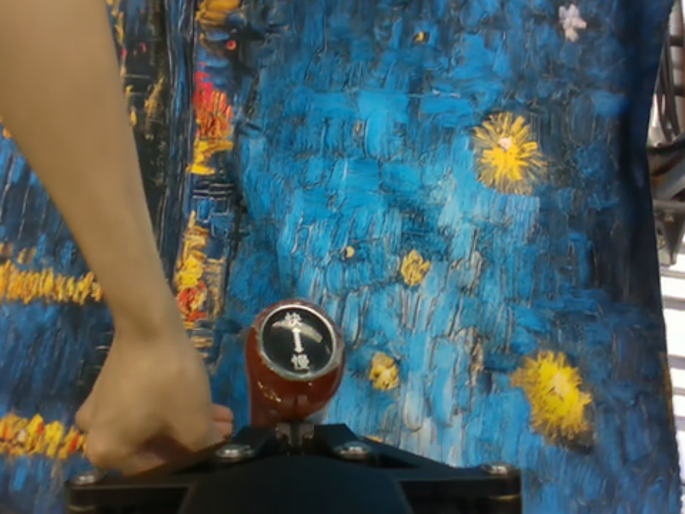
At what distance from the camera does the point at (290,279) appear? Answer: 47.5 cm.
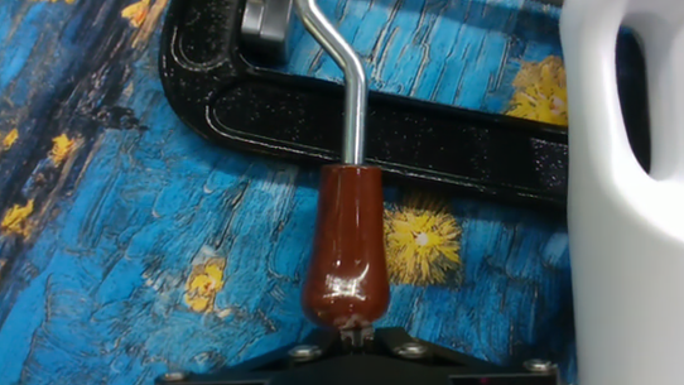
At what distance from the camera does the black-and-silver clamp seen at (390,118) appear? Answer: 30.3 cm.
